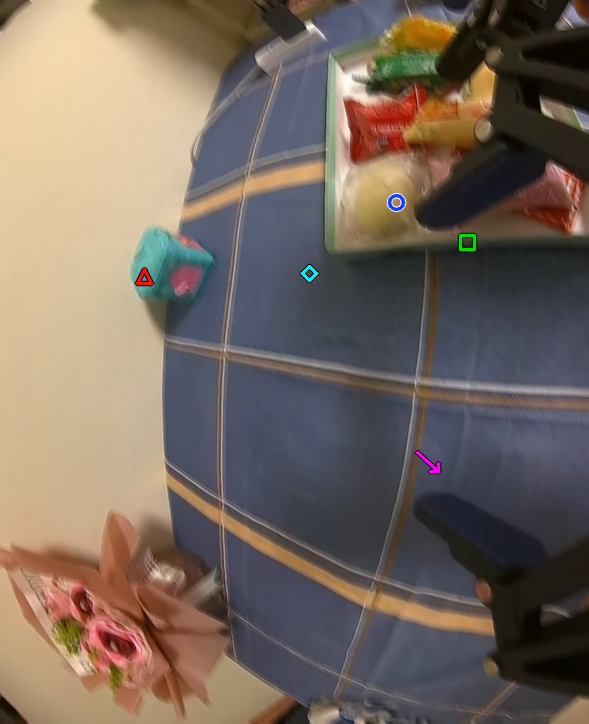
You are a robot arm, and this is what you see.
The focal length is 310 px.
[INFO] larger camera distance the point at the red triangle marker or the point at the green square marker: the point at the red triangle marker
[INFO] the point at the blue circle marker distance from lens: 20.1 cm
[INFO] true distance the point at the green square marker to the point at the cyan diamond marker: 15.3 cm
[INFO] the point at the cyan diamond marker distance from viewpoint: 29.6 cm
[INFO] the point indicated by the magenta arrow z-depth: 22.0 cm
